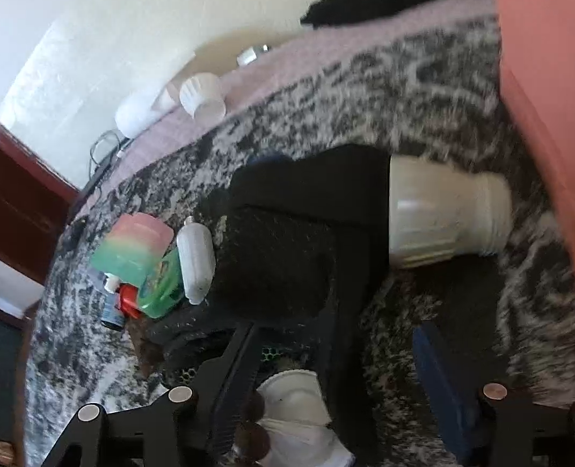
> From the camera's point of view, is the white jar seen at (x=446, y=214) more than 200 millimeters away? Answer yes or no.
no
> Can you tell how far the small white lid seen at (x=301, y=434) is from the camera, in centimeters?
13.3 centimeters
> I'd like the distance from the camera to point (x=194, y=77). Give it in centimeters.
38.4 centimeters
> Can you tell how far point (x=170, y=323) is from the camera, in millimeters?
179 millimeters
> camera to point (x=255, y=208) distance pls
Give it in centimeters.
15.6 centimeters
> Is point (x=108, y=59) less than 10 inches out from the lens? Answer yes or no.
no
